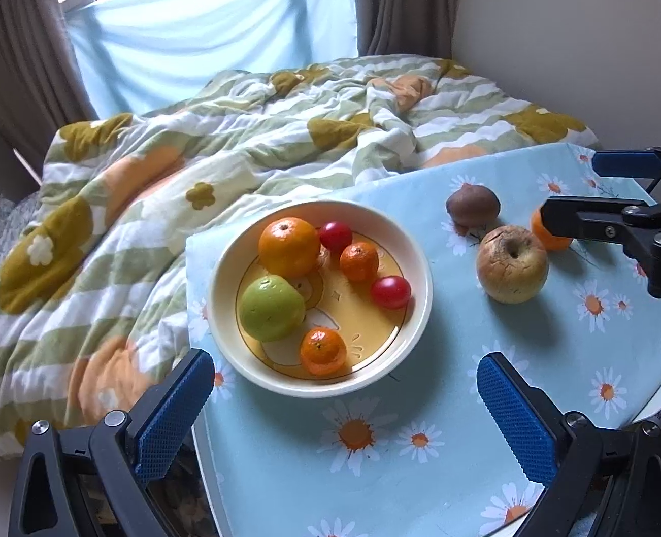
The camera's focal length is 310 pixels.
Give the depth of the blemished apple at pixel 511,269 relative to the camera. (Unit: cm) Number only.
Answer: 23.5
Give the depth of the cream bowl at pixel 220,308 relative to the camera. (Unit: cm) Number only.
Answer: 27.2
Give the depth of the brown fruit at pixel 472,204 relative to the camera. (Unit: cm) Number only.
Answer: 31.2
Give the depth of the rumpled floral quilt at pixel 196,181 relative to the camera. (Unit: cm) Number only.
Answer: 64.7
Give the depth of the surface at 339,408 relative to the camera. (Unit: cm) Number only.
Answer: 23.9
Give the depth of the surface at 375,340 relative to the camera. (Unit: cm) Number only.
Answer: 26.3
